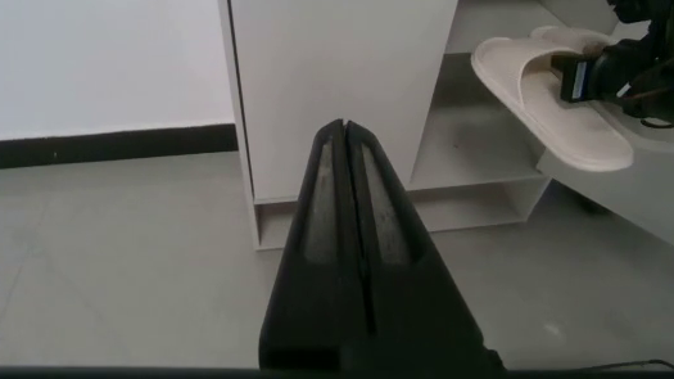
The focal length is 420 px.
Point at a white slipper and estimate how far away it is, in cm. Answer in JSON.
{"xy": [575, 134], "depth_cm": 30.0}
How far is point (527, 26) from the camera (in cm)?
48.3
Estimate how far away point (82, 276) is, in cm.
54.0
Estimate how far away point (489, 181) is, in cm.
54.0
